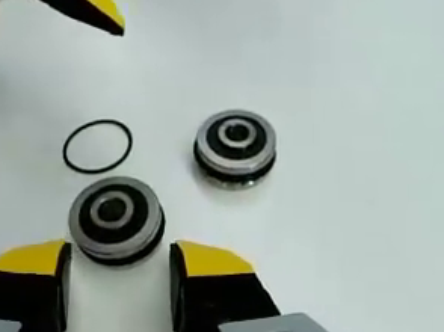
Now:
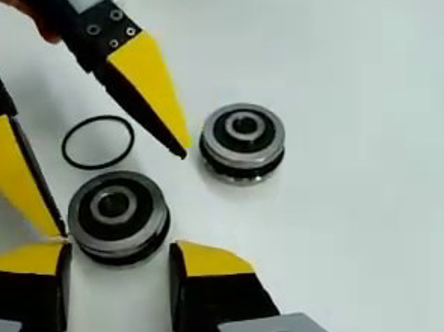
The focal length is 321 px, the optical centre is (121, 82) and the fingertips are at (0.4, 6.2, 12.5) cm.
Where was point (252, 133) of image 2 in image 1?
[244, 140]
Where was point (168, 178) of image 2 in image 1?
[163, 183]
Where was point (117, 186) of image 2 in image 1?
[115, 192]
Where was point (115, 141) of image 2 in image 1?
[114, 145]
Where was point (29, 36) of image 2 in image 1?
[31, 38]
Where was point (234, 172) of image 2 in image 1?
[227, 178]
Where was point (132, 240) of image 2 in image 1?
[130, 242]
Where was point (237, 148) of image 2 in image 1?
[230, 155]
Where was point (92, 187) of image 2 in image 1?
[92, 193]
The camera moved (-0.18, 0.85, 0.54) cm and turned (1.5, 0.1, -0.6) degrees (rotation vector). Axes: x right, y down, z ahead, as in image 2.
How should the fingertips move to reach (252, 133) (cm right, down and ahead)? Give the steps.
Match in image 1: (244, 140)
Lens distortion: significant, but it mostly cancels in the depth
Corrected for the turn = (244, 140) rotated by (-1.5, -0.1, 0.6) degrees = (243, 150)
Disparity in y = 150 − 133 = 17 px
Pixels from centre = 150 − 82 = 68 px
Depth = (focal length × move down − pixels from centre × move ahead) / disparity = (321 × 0.85 − 68 × 0.54) / 17 = (272.85 − 36.72) / 17 = 236.13 / 17 = 13.9 cm
Right of the camera ≈ 6.1 cm
Down from the camera ≈ 2.4 cm
Offset = (right, down, depth) − fingertips = (6.1, 2.4, 13.9) − (0.4, 6.2, 12.5) = (5.7, -3.8, 1.4) cm
Would closing now pinch that exact spot? no
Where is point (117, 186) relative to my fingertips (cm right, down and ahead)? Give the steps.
Match in image 1: (115, 192)
Lens distortion: too large to triangulate
Estimated depth ≈ 13.3 cm
Right of the camera ≈ -0.2 cm
Down from the camera ≈ 4.5 cm
Offset = (right, down, depth) − fingertips = (-0.2, 4.5, 13.3) − (0.4, 6.2, 12.5) = (-0.6, -1.7, 0.8) cm
Would closing now pinch that exact spot? maybe
